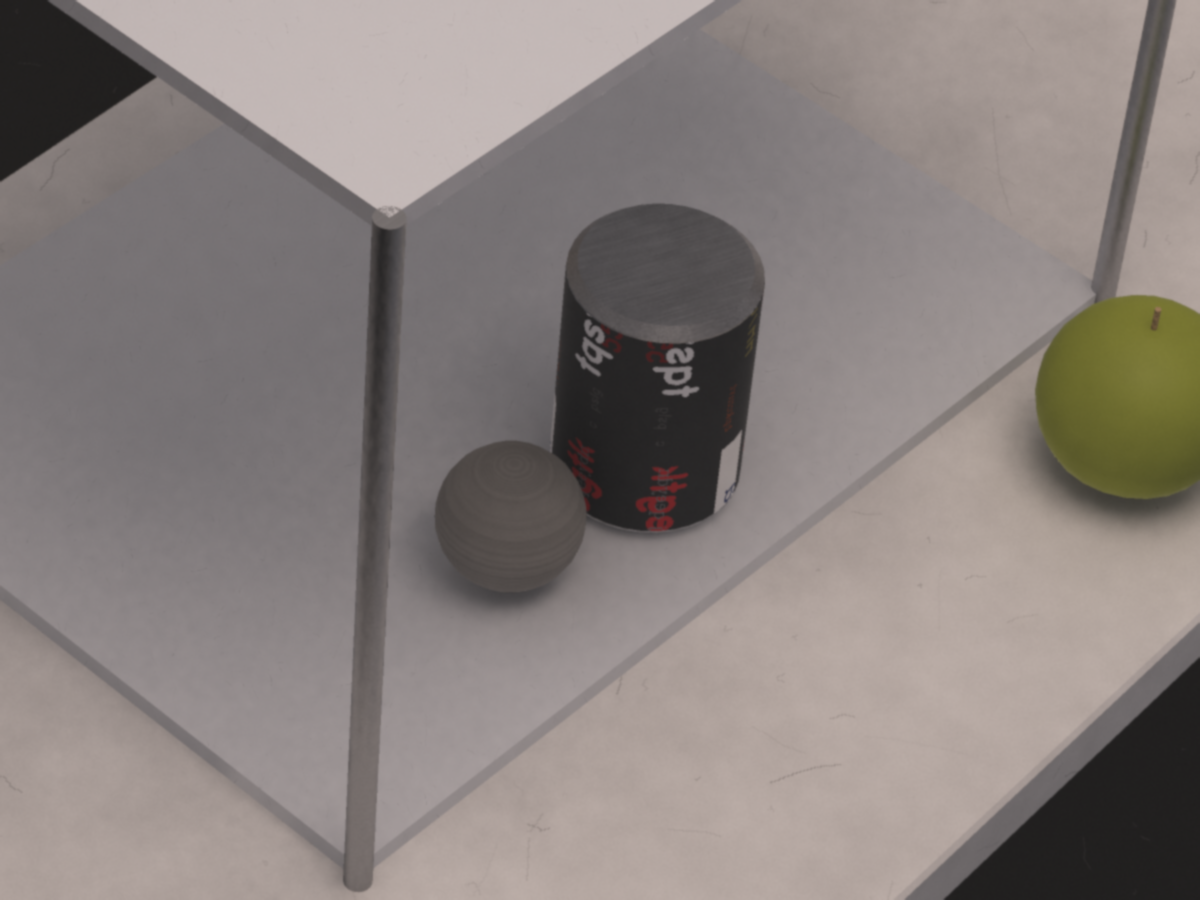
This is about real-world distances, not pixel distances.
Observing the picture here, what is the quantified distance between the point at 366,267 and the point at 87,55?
1440 mm

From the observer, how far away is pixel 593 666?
168.8 centimetres

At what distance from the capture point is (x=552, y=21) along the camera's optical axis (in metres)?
1.460

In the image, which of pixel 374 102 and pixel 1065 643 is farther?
pixel 1065 643

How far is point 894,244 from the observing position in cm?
186.1

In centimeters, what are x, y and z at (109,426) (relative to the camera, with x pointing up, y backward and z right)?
(0.9, -175.8, -19.0)

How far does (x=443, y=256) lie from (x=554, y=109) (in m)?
0.409

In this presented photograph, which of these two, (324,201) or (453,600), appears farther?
(324,201)

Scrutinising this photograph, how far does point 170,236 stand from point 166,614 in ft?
0.675

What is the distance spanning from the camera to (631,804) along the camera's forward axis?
1654 mm

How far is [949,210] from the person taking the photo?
1877 millimetres

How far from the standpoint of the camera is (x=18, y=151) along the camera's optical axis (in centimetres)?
315.4

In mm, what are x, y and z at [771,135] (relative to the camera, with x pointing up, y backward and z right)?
(132, -1902, 72)

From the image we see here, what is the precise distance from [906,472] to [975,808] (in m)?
0.171

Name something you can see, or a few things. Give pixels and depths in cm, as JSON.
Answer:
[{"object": "can", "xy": [656, 365], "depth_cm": 166.8}]

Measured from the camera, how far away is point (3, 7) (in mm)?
3259

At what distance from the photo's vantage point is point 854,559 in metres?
1.747

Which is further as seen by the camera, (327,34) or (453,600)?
(453,600)
